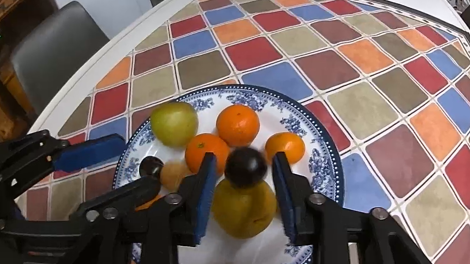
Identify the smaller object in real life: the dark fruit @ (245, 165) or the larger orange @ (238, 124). the dark fruit
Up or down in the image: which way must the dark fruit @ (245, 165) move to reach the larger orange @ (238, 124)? up
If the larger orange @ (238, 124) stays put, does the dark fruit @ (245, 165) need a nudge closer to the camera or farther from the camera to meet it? farther
